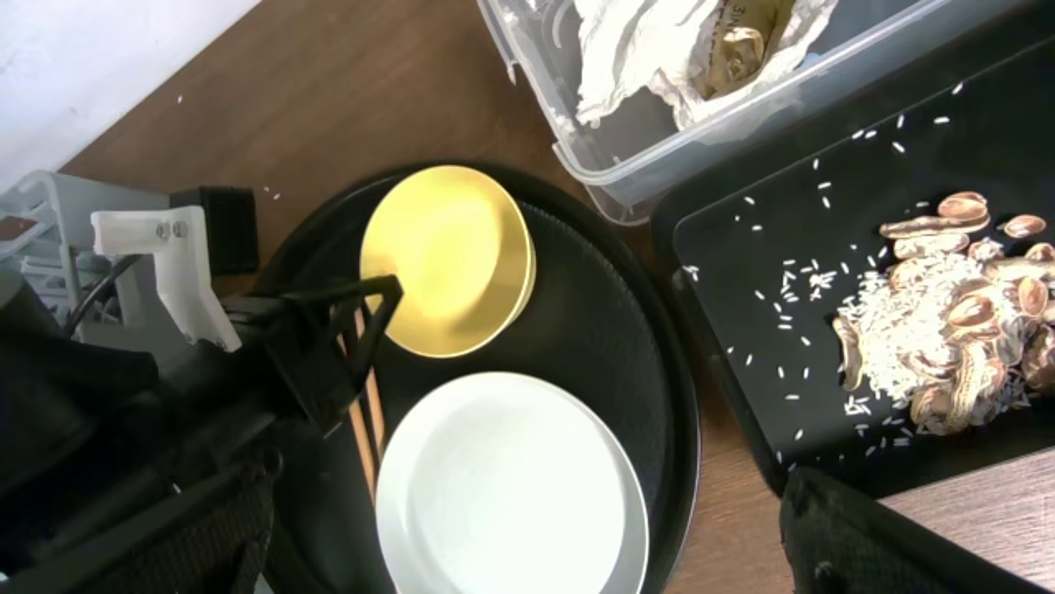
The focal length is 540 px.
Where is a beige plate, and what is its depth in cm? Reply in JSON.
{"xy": [445, 240], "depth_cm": 38.3}
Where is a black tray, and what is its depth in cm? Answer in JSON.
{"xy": [590, 340], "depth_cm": 34.7}
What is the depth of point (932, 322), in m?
0.278
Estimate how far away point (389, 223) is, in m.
0.362
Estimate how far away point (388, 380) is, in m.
0.398
